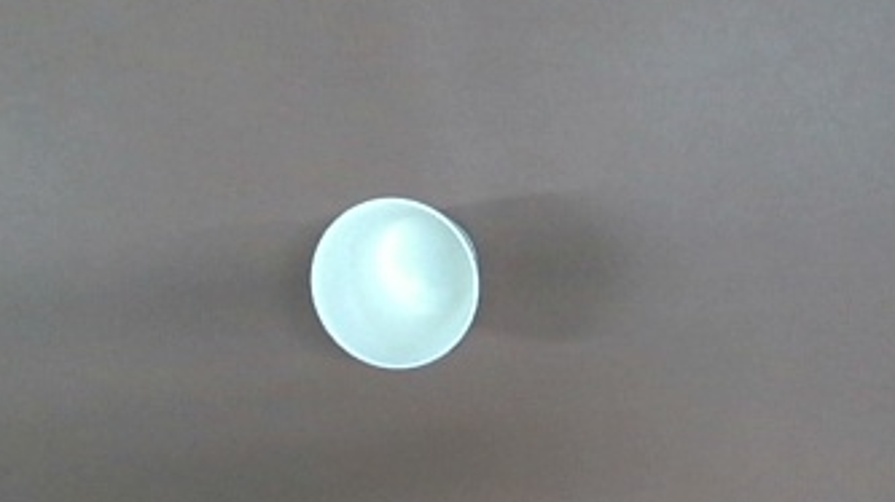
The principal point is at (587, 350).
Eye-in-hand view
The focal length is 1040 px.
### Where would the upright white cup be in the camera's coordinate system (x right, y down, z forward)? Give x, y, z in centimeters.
(-9.6, -3.4, 52.3)

